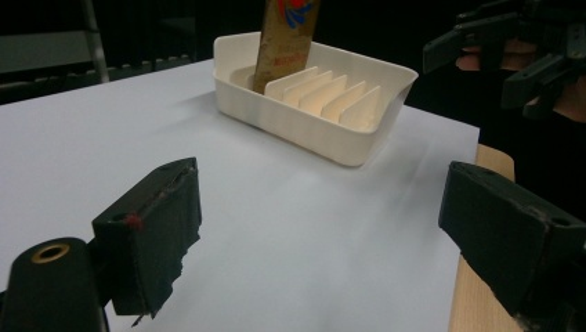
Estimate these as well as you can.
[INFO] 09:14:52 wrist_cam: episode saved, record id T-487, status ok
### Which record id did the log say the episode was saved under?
T-487

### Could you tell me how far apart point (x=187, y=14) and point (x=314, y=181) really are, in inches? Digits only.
101.9

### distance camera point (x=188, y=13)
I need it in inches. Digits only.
94.8

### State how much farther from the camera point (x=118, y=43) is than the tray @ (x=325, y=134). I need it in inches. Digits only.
71.3

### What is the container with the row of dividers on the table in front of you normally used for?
It is used to hold small items upright and keep them sorted.

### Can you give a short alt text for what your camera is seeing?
Gripper facing a divided off-white tray holding a gold packet

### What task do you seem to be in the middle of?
I seem to be putting a gold item into a divided tray or taking it out, though one still photo can't show which.

